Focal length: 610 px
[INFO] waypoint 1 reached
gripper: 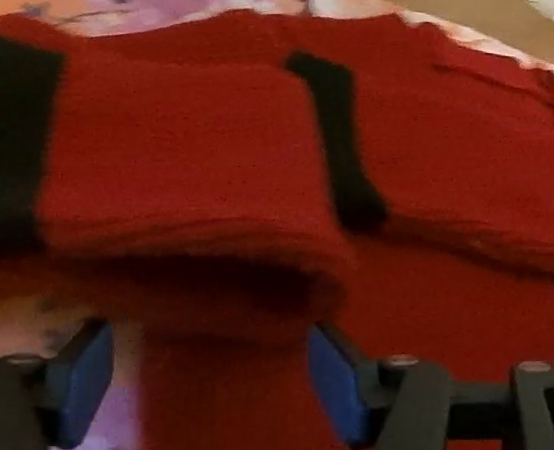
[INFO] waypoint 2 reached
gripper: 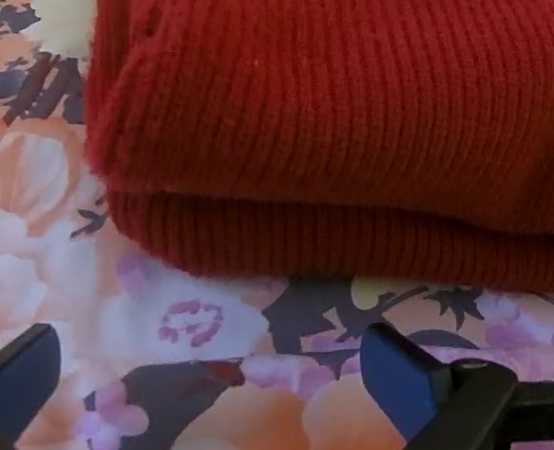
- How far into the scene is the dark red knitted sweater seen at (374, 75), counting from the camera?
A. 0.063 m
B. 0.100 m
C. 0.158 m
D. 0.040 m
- C.
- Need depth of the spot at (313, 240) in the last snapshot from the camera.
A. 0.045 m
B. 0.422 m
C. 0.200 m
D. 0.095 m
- C.
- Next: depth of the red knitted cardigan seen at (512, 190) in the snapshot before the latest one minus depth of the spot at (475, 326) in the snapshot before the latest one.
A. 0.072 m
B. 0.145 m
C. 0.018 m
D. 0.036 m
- A.
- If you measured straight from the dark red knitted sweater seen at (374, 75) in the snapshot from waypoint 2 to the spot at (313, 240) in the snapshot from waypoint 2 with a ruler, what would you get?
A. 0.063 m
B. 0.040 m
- A.
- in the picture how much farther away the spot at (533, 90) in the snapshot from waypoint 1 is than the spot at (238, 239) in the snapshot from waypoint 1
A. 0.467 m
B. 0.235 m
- B.
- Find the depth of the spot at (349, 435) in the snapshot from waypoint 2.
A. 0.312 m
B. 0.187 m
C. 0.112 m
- B.
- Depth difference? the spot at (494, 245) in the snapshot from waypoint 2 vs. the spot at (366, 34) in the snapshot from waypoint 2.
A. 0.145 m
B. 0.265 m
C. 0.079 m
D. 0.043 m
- D.
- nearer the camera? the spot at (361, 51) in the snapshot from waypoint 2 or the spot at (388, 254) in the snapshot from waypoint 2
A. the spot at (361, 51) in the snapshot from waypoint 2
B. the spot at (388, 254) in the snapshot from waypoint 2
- A.
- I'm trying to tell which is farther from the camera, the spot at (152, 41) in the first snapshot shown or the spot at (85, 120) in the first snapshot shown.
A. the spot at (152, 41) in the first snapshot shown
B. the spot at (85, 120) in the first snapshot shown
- A.
